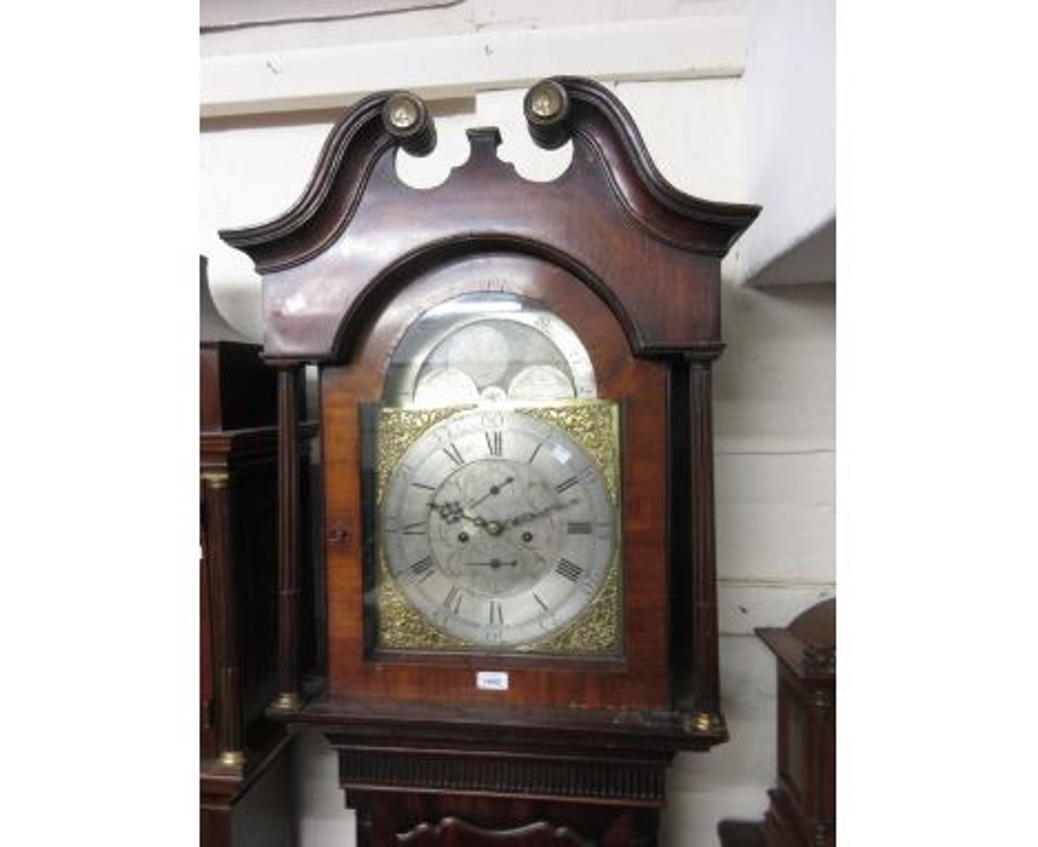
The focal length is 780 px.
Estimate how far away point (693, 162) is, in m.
1.271
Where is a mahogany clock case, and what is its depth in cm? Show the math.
Position in the image: (568, 271)
Opposite edges: (415, 98), (595, 710)
Apparent size = √((595 − 415)² + (710 − 98)²) = 638 px
Actual size ≈ 82.0 cm
Depth = focal length × actual size / apparent size = 780 × 82.0 / 638 = 100.3 cm
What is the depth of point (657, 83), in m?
1.273
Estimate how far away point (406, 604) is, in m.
1.047
